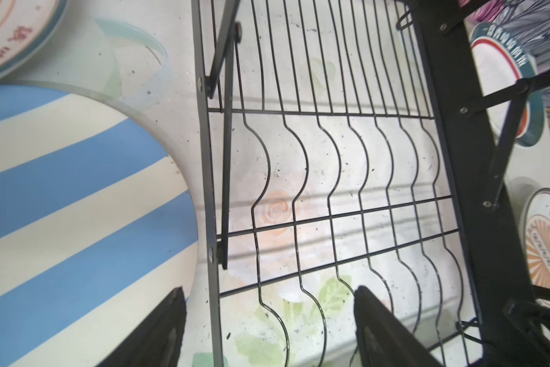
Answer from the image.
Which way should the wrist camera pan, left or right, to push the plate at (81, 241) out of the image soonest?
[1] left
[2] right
[2]
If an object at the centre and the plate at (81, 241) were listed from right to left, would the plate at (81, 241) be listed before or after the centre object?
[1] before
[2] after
[2]
